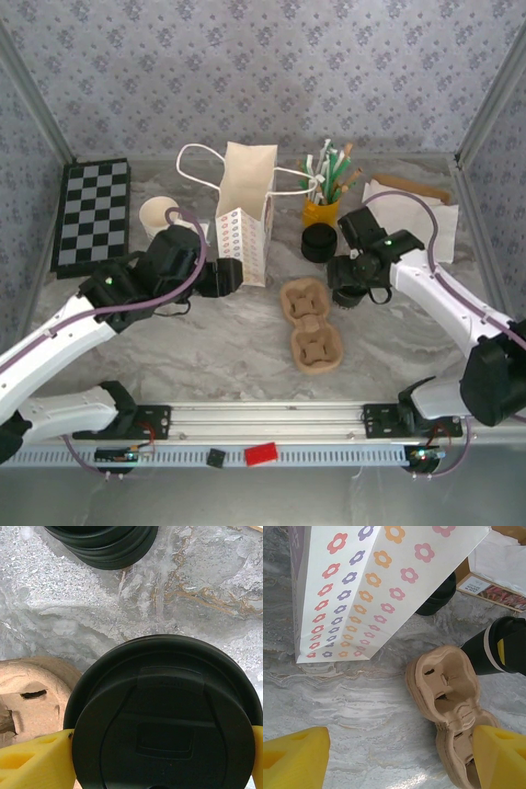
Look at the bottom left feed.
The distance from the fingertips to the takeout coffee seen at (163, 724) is 2.0 cm.
